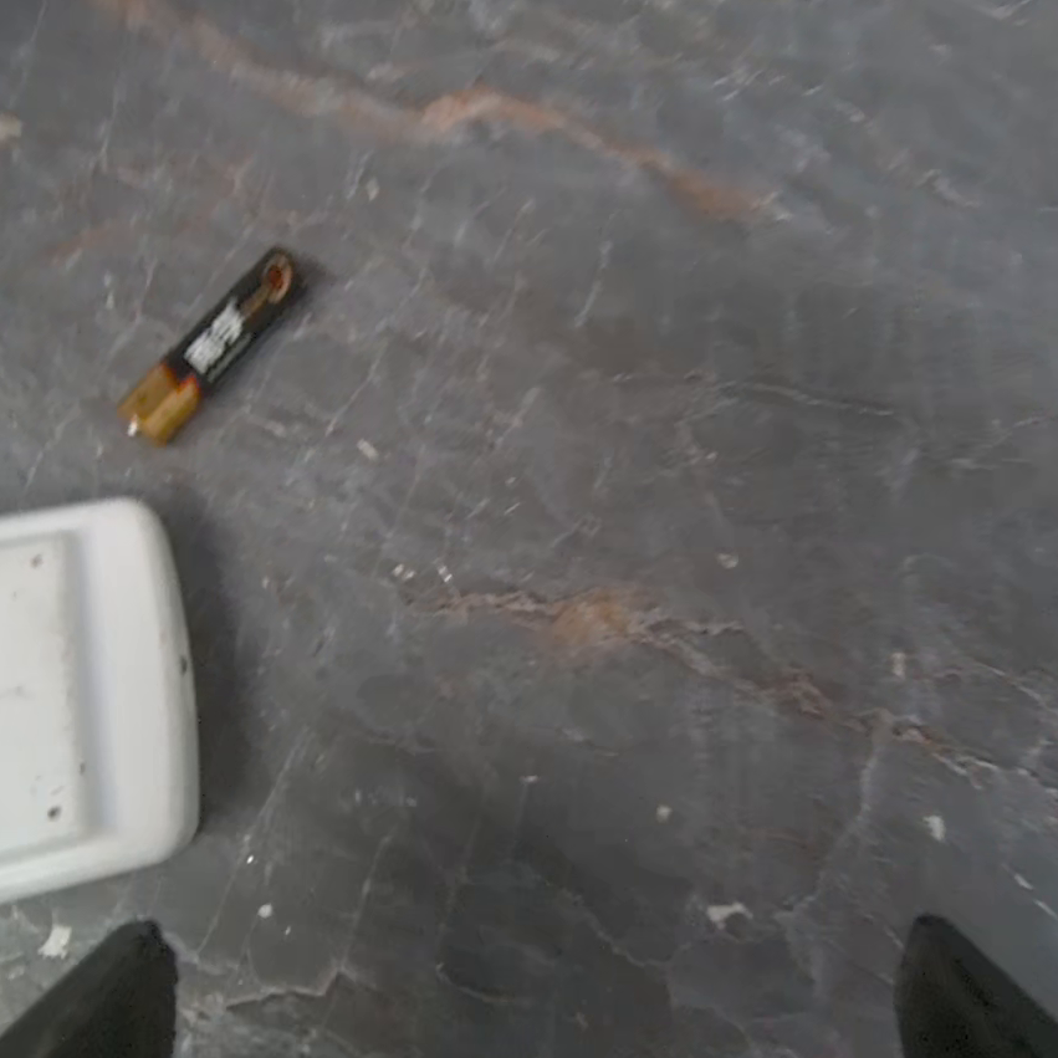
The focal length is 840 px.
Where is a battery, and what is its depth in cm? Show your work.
Position in the image: (169, 394)
Edges: (132, 433), (297, 264)
Span in pixels = sqrt((297 - 132)^2 + (433 - 264)^2) = 236 px
True span: about 4.3 cm
Depth = focal length * true span / span in pixels = 840 * 4.3 / 236 = 15.3 cm
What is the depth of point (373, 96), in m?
0.189
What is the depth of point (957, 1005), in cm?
8.1
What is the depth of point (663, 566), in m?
0.171
